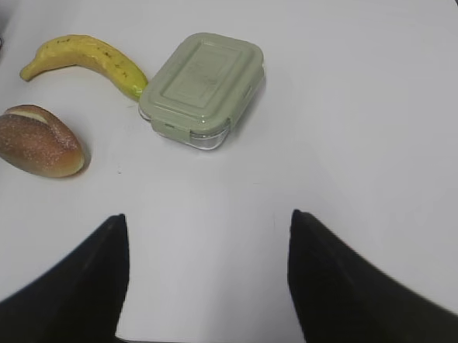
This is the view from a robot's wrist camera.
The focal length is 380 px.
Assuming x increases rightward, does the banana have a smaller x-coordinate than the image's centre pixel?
Yes
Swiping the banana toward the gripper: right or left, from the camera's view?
Right
